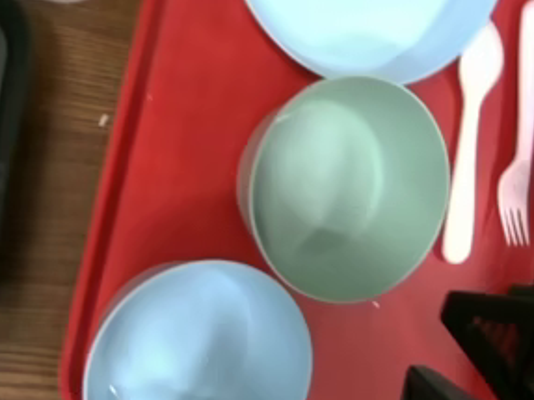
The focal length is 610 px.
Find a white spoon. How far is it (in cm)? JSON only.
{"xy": [482, 60], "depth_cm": 37.3}
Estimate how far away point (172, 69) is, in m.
0.321
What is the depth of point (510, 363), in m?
0.235
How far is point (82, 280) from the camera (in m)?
0.311
